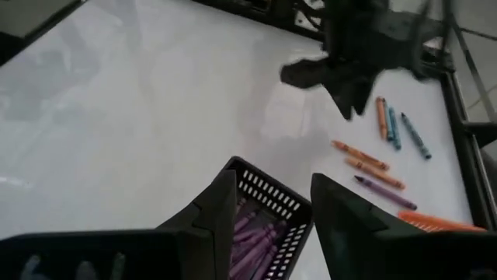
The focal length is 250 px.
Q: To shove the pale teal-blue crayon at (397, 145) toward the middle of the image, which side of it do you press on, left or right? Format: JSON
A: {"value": "right"}
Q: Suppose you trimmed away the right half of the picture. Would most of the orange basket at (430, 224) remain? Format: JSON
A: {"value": "no"}
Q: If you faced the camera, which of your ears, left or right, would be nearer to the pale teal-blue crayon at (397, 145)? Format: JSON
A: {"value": "left"}
